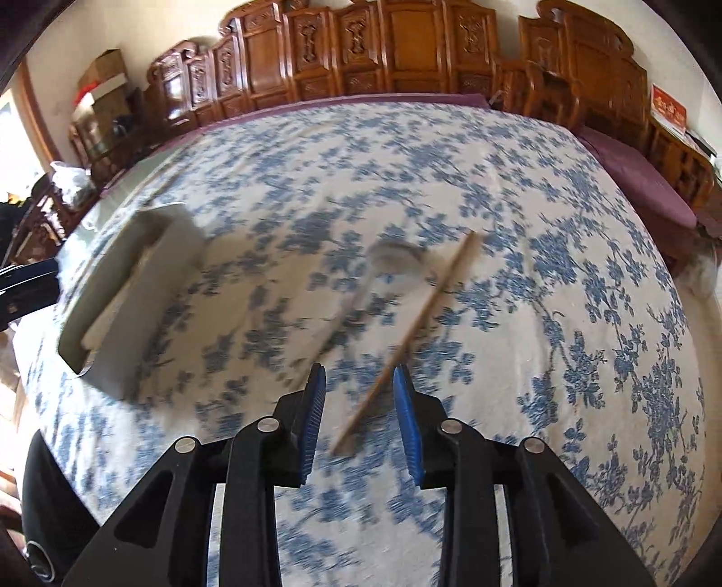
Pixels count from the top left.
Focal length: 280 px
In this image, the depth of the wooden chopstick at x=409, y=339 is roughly 18.1 cm.
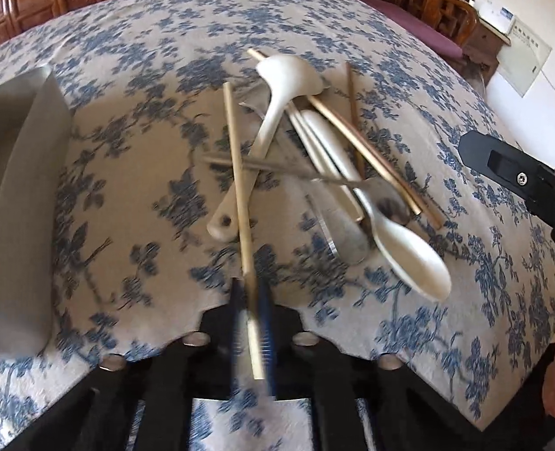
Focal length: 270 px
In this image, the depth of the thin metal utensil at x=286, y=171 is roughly 16.8 cm.
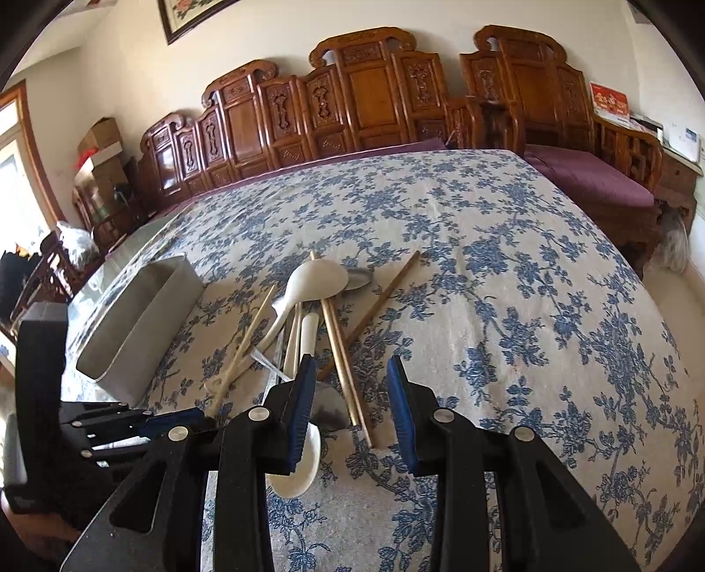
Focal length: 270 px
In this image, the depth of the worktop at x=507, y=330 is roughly 19.0 cm.
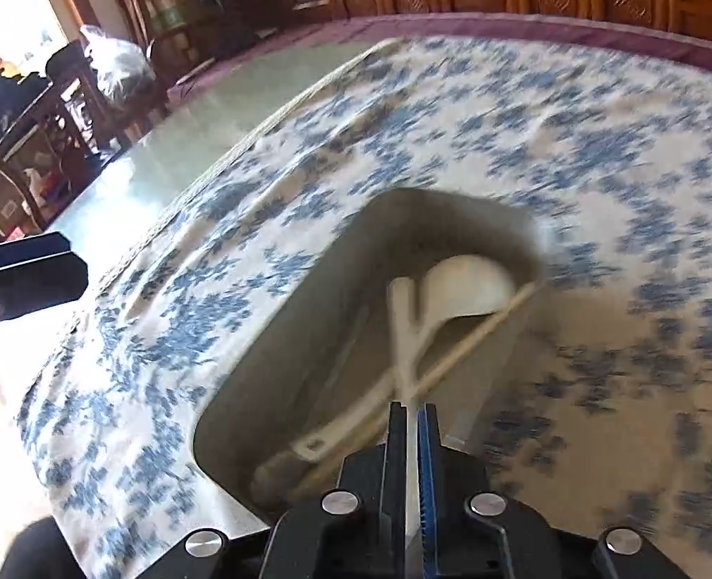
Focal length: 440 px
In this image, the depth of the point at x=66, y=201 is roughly 104.7 cm.
